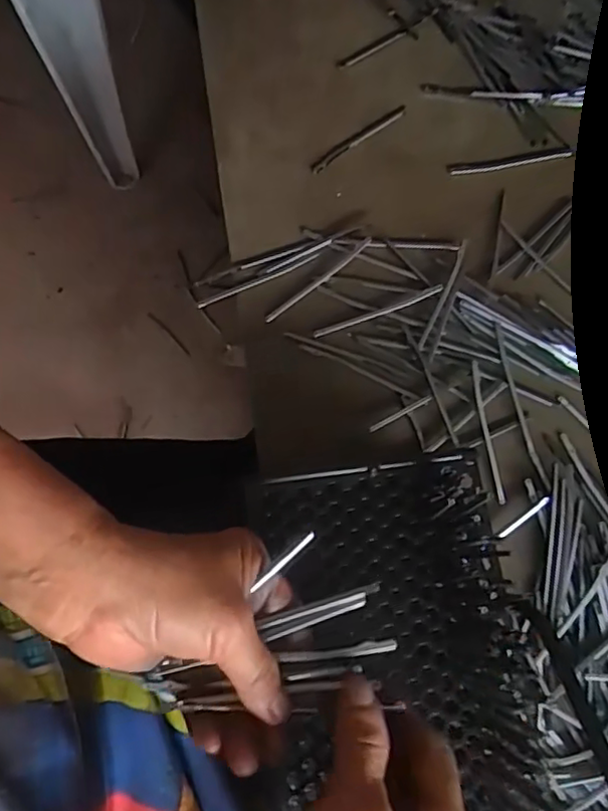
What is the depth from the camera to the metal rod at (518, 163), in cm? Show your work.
Edge pixels: (447, 172), (575, 152)
True size parallel to the image plane: about 11.2 cm
Size in the image = sqrt((575 - 447)^2 + (172 - 152)^2) = 130 px
Focal length: about 620 px
Distance = focal length * true size / size in the image = 620 * 11.2 / 130 = 53.4 cm
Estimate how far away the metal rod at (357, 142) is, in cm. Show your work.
Edge pixels: (310, 170), (405, 106)
True size parallel to the image plane: about 9.8 cm
Size in the image = sqrt((405 - 310)^2 + (170 - 106)^2) = 115 px
Distance = focal length * true size / size in the image = 620 * 9.8 / 115 = 52.8 cm
